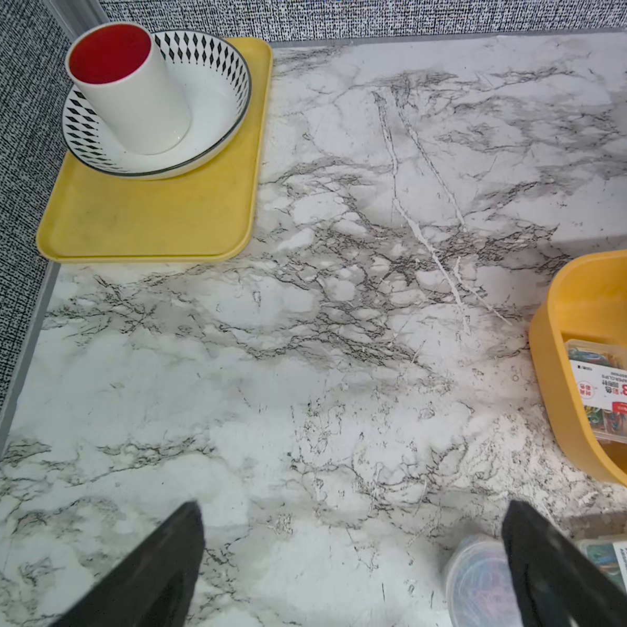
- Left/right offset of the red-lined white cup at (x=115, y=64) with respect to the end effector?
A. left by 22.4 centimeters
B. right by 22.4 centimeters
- A.
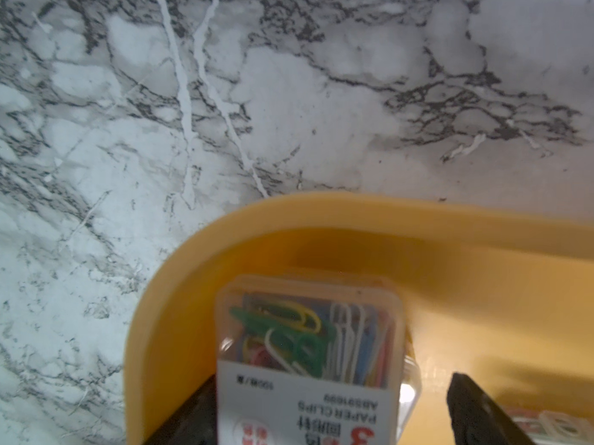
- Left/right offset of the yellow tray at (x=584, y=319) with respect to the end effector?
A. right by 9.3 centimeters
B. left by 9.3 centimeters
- A.
